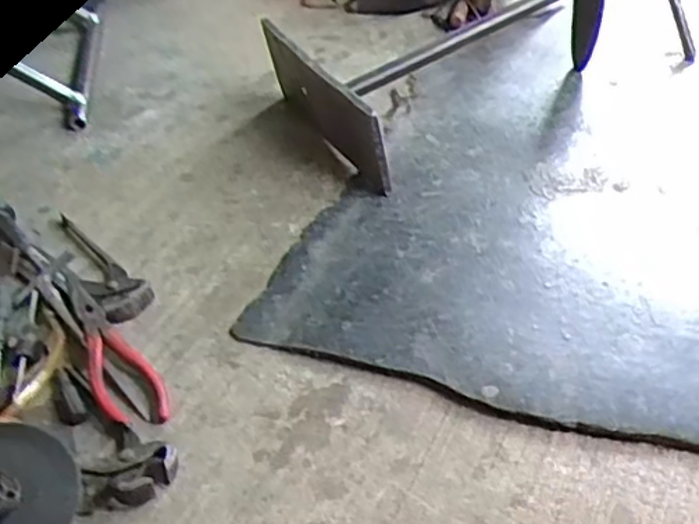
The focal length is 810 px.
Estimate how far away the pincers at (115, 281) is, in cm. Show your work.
Endpoints: (58, 223), (153, 300)
Actual span ≈ 11.0 cm
Apparent span = sqrt((153 - 58)^2 + (300 - 223)^2) = 122 px
Depth = focal length * actual span / apparent span = 810 * 11.0 / 122 = 73.0 cm
